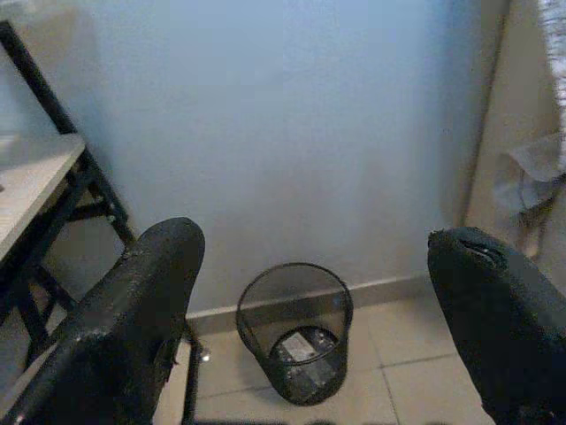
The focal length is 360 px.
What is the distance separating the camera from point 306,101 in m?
0.635

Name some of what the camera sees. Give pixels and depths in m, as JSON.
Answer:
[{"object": "wastebasket", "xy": [297, 331], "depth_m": 0.982}]

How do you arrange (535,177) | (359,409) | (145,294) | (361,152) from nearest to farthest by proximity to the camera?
(145,294), (535,177), (361,152), (359,409)

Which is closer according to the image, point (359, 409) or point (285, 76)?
point (285, 76)

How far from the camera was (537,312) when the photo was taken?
0.062m

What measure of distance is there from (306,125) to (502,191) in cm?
35.7

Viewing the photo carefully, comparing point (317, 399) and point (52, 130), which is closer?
point (52, 130)

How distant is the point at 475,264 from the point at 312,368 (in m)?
0.831

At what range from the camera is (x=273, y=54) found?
580 mm

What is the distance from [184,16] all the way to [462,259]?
1.901 ft

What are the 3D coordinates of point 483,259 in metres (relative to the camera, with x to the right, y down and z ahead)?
(0.041, 0.010, 0.075)

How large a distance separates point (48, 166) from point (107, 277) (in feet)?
1.792

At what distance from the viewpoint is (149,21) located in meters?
0.535

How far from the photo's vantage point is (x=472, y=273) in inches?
3.06

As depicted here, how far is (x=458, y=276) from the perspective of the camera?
0.274ft

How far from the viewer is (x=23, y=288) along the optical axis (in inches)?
17.77

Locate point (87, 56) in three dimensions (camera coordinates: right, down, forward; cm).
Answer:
(-31.0, -24.2, 55.5)

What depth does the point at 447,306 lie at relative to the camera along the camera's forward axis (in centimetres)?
9.0
